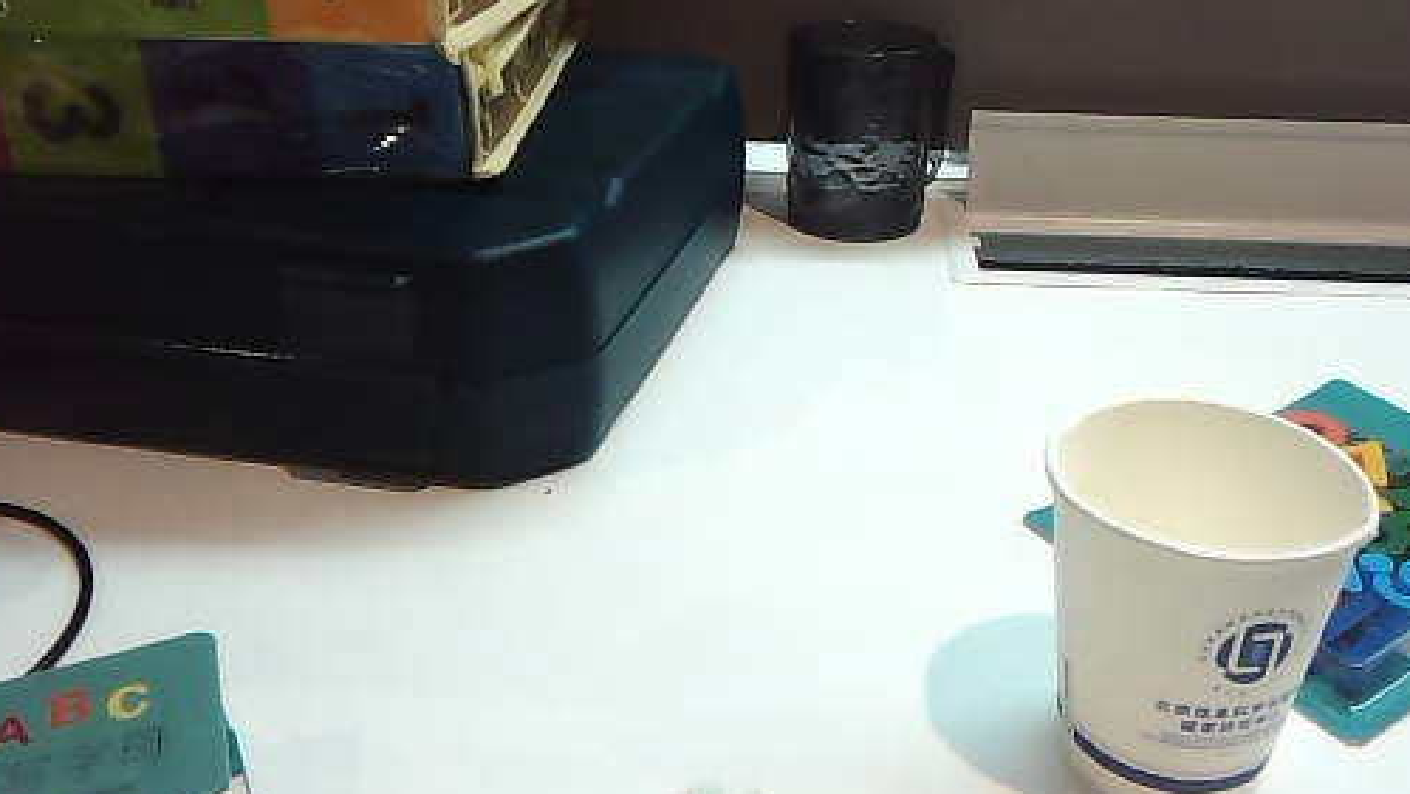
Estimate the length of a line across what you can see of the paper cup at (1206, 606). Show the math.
Actual span ~ 6.4 cm
Edges: (1056, 613), (1338, 601)
Apparent span = sqrt((1338 - 1056)**2 + (613 - 601)**2) = 282 px
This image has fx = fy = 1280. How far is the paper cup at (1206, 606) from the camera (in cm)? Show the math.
Distance = focal length * actual span / apparent span = 1280 * 6.4 / 282 = 29.0 cm
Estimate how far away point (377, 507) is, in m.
0.430
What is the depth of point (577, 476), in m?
0.451
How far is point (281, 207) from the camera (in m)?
0.425
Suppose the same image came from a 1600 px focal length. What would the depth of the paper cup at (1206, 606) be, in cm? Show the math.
Distance = focal length * actual span / apparent span = 1600 * 6.4 / 282 = 36.3 cm
